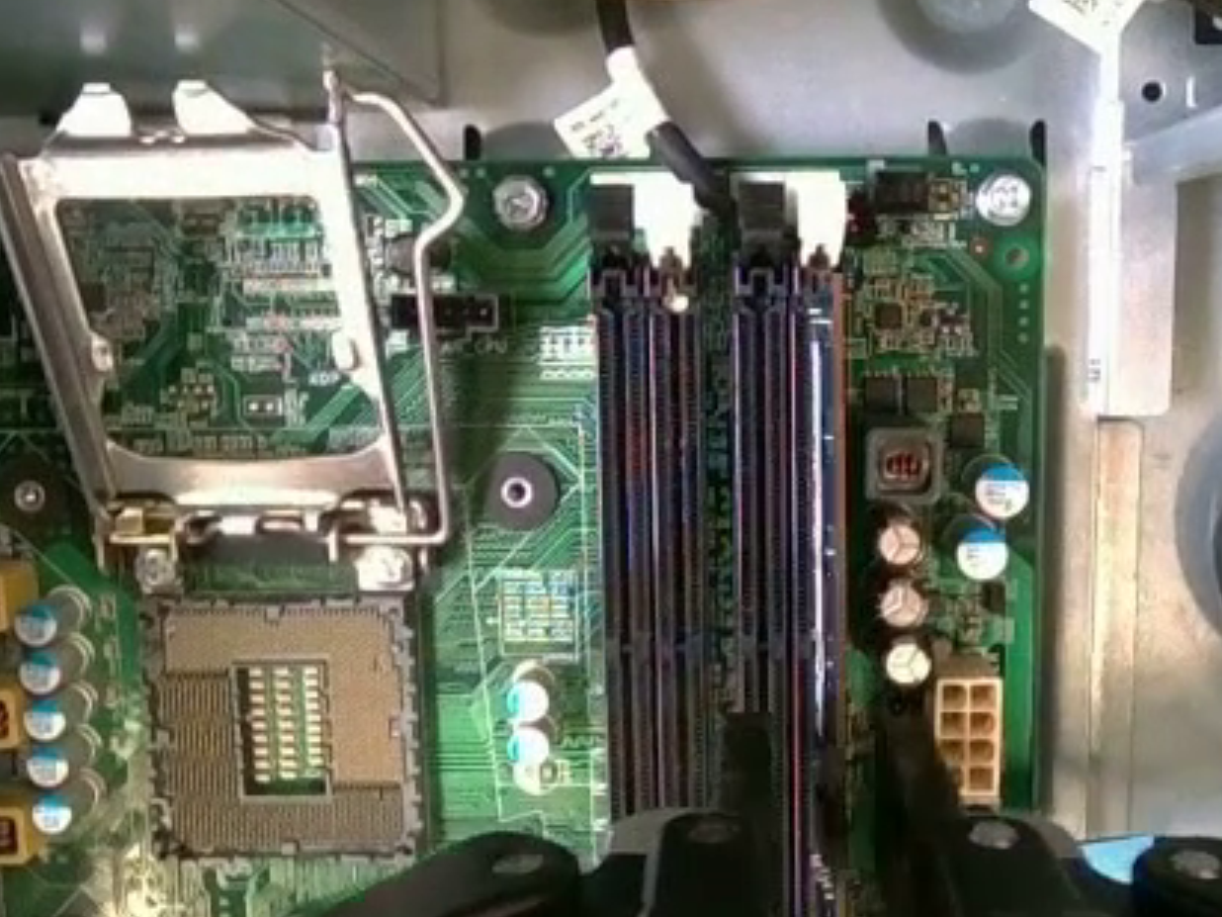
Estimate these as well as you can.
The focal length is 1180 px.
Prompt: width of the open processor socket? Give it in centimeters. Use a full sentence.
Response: The breadth of the open processor socket is about 4.0 cm.

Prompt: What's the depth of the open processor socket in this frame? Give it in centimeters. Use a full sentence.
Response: In this image, the depth of the open processor socket is roughly 18.3 cm.

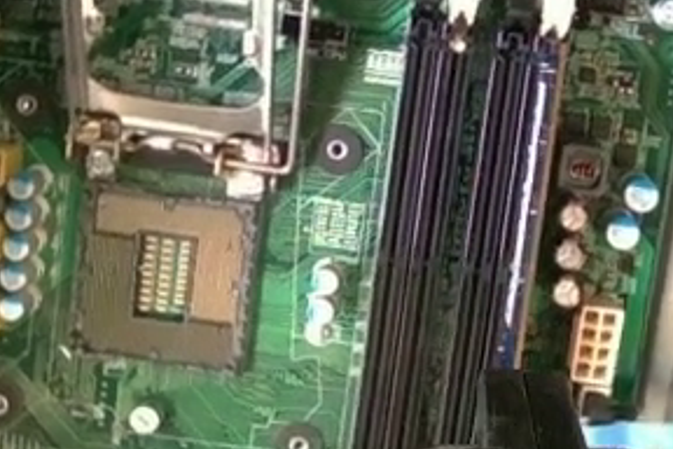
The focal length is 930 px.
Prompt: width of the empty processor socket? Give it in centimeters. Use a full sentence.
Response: The breadth of the empty processor socket is about 4.1 cm.

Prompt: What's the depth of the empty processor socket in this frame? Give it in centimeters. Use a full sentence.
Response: In this image, the depth of the empty processor socket is roughly 22.4 cm.

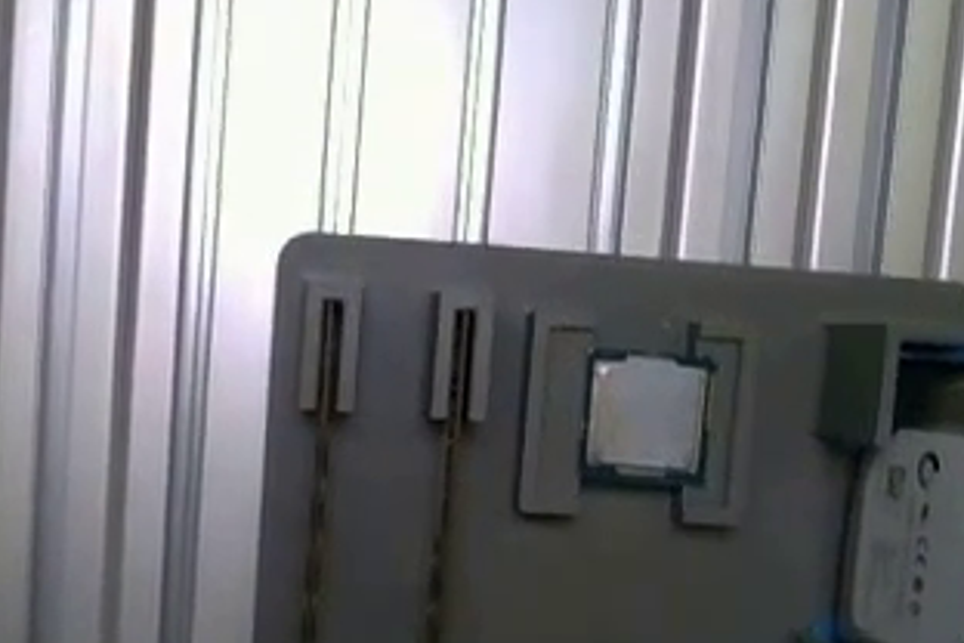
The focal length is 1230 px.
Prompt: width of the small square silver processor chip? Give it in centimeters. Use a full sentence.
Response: The breadth of the small square silver processor chip is about 3.2 cm.

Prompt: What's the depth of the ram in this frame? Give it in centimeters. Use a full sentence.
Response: In this image, the depth of the ram is roughly 34.9 cm.

